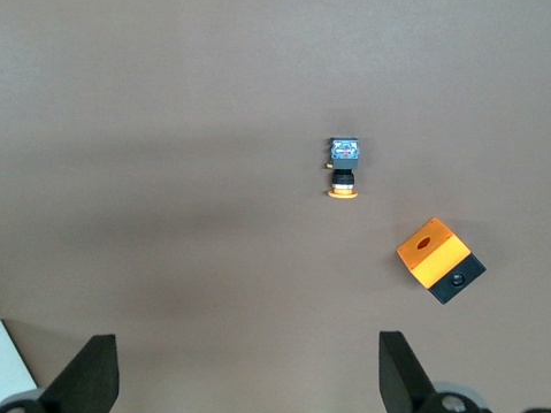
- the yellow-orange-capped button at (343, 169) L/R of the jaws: Right.
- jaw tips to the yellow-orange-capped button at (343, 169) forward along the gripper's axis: 41.9 cm.
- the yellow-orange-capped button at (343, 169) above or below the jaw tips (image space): Above.
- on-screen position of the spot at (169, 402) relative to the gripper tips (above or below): Below.
